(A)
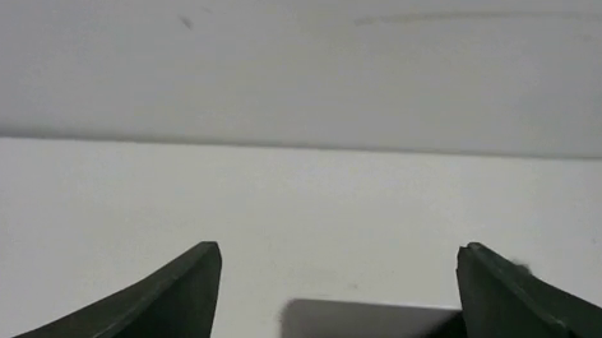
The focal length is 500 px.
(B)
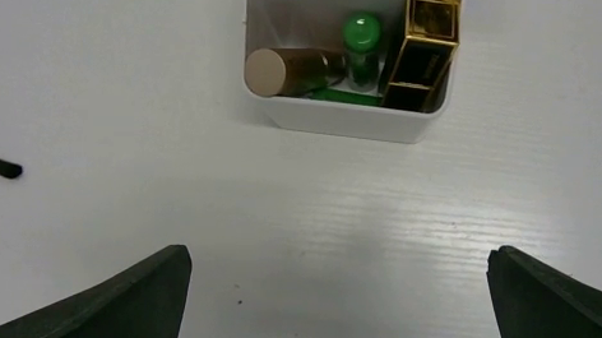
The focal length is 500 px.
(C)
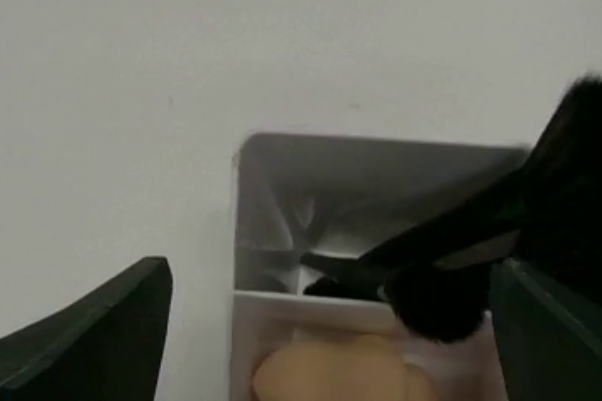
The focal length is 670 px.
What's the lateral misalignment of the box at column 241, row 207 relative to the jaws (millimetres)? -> left 29 millimeters
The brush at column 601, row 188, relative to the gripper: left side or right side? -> right
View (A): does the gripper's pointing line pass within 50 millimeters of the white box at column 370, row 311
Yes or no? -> no
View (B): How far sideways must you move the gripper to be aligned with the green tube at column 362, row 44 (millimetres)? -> right 11 millimeters
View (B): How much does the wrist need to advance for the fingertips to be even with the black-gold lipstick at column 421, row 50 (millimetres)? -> 96 millimeters
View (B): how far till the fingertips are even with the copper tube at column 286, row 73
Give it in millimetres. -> 97 millimeters
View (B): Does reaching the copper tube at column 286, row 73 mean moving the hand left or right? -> left
